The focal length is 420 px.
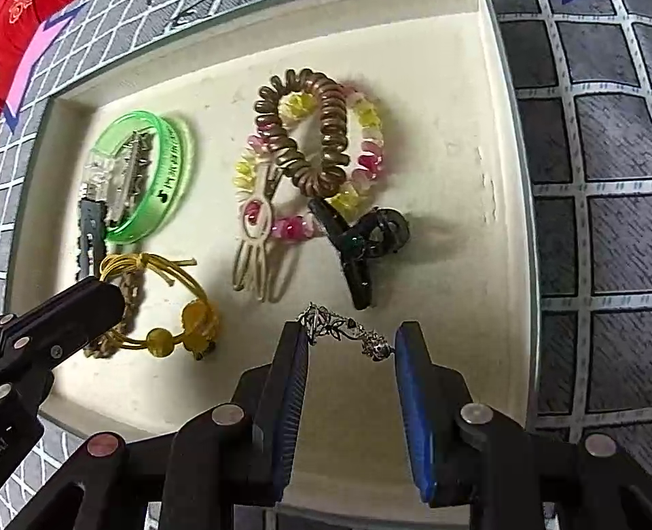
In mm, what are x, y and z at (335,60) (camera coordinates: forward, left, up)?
(181, -4, 96)

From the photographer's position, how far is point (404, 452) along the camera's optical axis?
142mm

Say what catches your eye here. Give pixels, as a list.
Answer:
- yellow cord bracelet (170, 304)
- silver chain (343, 333)

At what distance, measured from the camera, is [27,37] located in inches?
31.71

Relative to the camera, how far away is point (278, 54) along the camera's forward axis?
0.641 feet

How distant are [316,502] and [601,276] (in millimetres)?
125

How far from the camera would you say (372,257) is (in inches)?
6.23

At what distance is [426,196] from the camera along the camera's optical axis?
0.15 m

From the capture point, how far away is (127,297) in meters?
0.20

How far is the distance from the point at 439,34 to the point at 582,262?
117 millimetres

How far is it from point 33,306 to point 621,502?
0.31m

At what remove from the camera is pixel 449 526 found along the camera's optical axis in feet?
0.34

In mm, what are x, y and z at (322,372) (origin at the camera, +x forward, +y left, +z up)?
(159, 2, -42)

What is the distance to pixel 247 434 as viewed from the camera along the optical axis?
3.00 inches

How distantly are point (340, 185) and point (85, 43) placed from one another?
0.32 metres

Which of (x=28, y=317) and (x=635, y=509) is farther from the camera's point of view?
(x=28, y=317)

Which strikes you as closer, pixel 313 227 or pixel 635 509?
pixel 635 509

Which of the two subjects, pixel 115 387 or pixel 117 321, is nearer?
pixel 117 321
